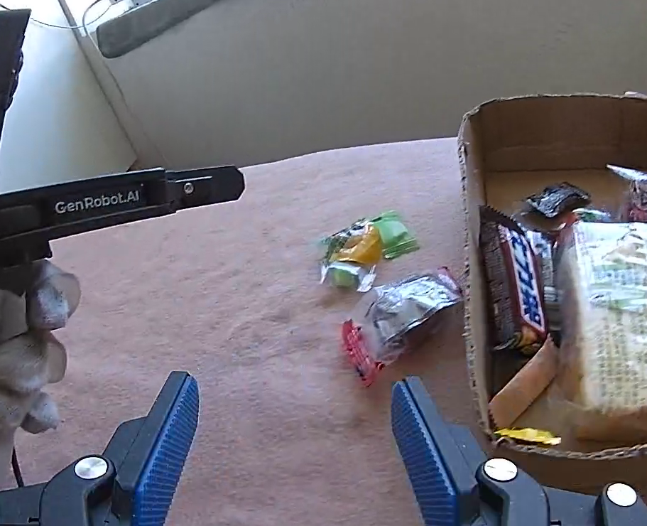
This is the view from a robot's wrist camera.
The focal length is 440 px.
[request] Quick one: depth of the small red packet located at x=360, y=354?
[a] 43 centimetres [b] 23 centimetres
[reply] b
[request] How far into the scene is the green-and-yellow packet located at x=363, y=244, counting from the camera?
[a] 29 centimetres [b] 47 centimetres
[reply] a
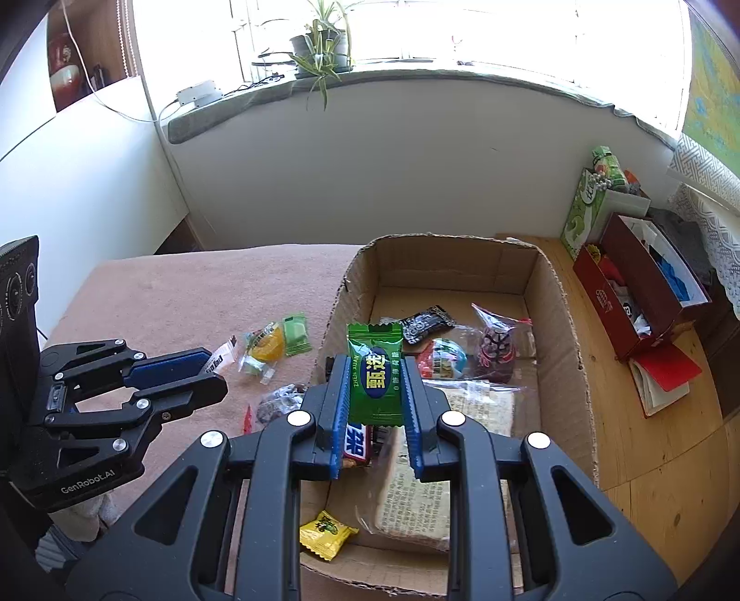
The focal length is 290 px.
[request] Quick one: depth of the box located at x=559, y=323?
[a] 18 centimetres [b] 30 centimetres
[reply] a
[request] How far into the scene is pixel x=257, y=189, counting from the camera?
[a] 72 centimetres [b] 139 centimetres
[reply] a
